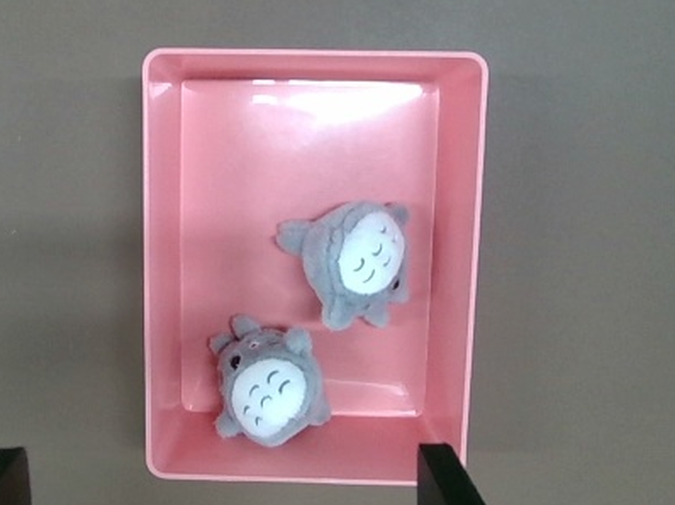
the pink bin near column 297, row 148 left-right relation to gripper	Right.
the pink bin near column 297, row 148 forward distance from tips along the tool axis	408 mm.
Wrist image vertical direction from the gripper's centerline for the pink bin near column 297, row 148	Up.
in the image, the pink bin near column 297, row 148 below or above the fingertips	Above.
